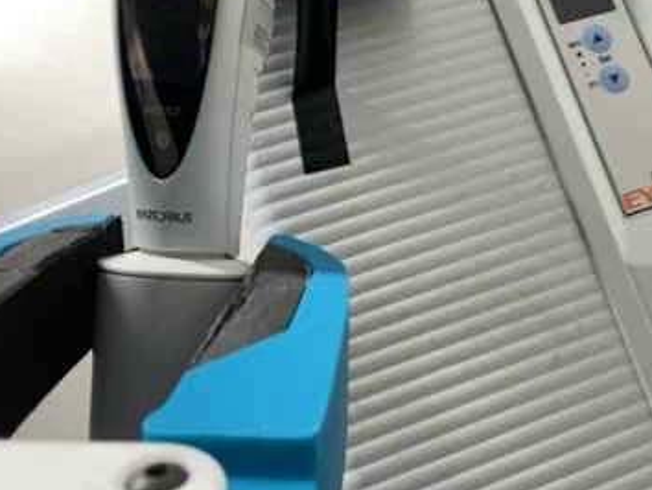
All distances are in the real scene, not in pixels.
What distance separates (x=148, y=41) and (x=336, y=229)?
7.79 inches

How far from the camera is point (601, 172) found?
1.072 feet

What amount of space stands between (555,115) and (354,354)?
13.1 centimetres

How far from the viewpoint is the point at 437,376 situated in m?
0.309

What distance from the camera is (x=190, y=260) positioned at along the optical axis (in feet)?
0.434

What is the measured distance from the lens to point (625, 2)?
1.131ft

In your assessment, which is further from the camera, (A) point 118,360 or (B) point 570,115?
(B) point 570,115

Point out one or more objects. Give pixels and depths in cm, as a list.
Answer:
- pipette (194, 23): 12.4 cm

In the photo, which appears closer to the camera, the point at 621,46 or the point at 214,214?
the point at 214,214

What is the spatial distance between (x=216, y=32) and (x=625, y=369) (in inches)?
9.60

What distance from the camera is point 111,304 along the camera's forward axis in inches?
5.07

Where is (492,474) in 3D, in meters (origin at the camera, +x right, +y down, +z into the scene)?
(0.063, 0.086, 0.303)

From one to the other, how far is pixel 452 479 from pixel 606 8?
21.2cm

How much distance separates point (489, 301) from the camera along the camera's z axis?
31.5 centimetres

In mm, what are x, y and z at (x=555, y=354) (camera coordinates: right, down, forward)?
(90, 43, 311)

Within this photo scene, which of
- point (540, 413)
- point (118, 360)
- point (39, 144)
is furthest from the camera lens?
point (39, 144)

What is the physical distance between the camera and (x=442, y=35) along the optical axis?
0.335 metres

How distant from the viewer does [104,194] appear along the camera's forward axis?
42.3cm
